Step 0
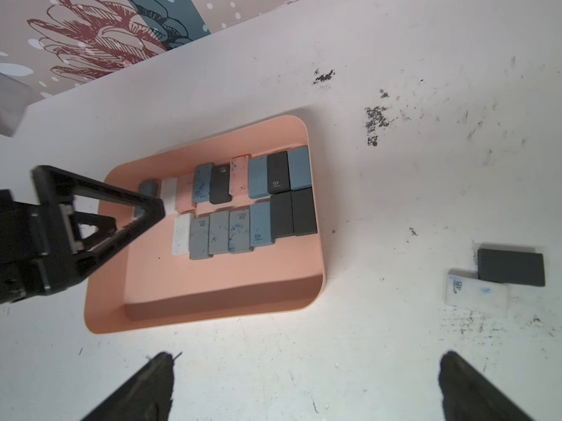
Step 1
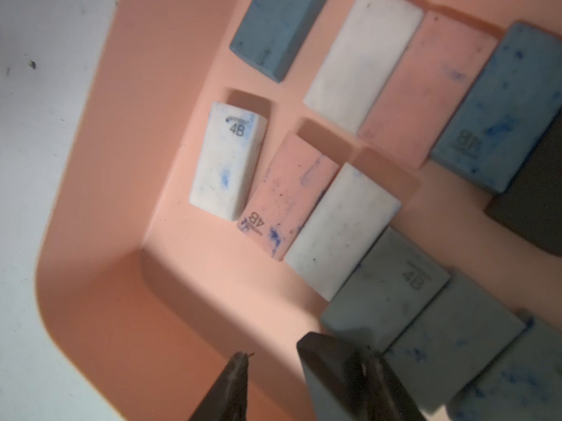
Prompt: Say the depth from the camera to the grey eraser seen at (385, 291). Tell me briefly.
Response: It's 0.096 m away.

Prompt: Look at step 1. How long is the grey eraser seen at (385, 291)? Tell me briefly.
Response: Probably 0.040 m.

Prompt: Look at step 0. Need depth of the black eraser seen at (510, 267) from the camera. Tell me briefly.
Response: It's roughly 0.222 m from the lens.

